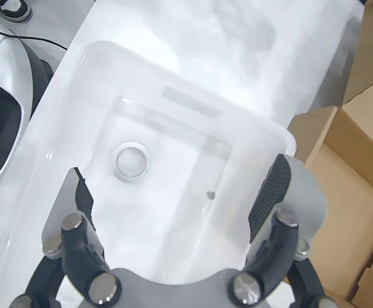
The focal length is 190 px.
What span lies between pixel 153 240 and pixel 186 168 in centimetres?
10.3

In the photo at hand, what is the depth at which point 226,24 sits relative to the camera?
0.879 ft

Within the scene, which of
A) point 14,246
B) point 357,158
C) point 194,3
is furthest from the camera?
point 357,158

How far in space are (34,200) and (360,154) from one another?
453 millimetres

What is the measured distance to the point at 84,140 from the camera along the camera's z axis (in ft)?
0.75

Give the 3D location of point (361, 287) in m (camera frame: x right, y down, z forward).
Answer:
(0.313, 0.240, 0.326)

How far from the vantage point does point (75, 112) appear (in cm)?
22.6

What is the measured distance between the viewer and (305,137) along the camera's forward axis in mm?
238

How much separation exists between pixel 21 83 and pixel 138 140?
20.13 inches

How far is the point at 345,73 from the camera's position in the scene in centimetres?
32.2

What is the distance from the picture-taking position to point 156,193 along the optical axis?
25.3cm

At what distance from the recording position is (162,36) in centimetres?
24.7

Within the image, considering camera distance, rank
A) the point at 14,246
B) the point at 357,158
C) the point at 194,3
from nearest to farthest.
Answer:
the point at 14,246 → the point at 194,3 → the point at 357,158

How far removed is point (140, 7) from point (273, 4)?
21.0cm

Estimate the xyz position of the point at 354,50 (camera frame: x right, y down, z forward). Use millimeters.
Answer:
(306, -187, 326)

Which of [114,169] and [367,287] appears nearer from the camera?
[114,169]

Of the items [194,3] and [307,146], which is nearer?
[307,146]

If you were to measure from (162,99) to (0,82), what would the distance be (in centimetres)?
54.3

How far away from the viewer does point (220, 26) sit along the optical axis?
26.6 cm

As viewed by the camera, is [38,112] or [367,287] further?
[367,287]

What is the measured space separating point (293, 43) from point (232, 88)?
5.41 inches

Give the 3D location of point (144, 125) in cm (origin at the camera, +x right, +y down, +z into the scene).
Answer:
(-5.6, -3.5, 24.7)

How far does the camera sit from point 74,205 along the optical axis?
0.279 ft
